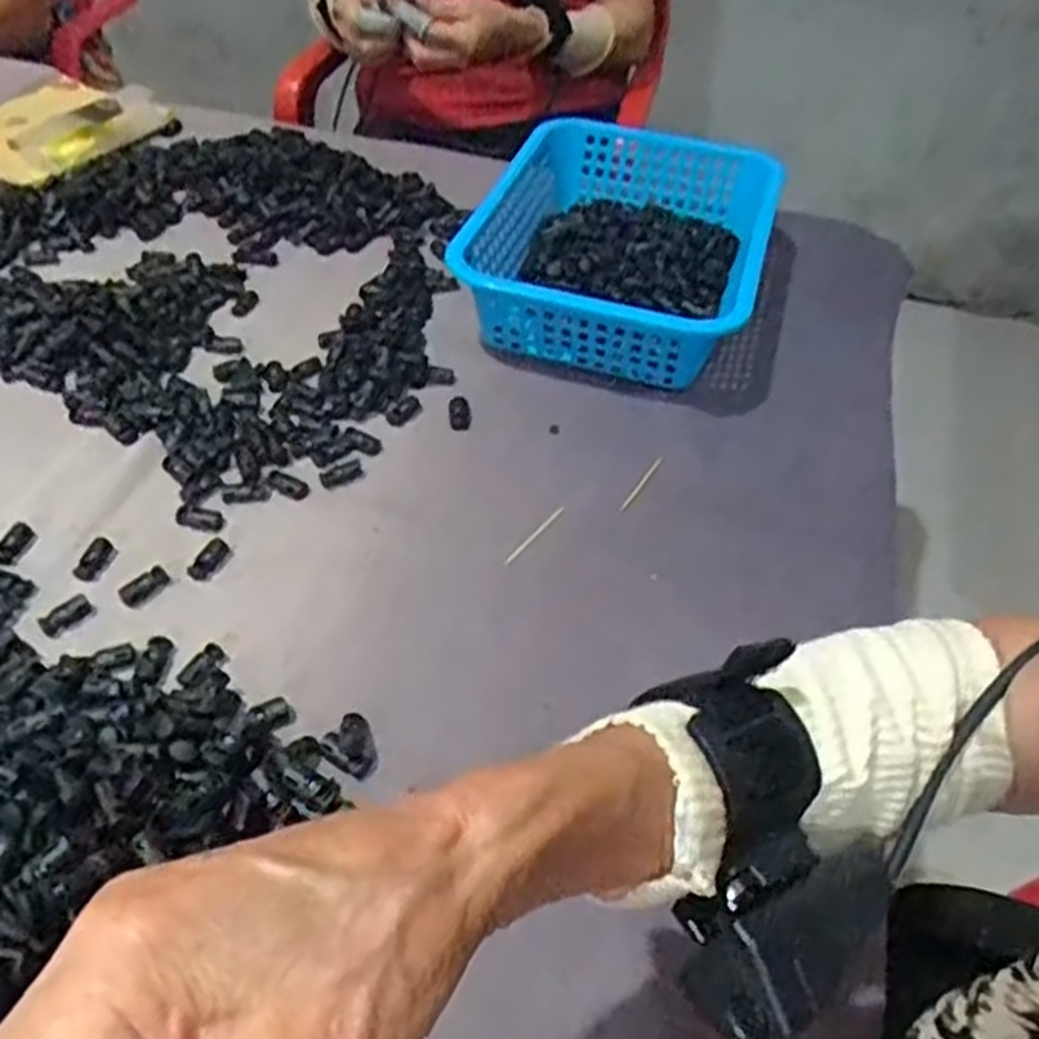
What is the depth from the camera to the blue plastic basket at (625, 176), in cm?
74.1
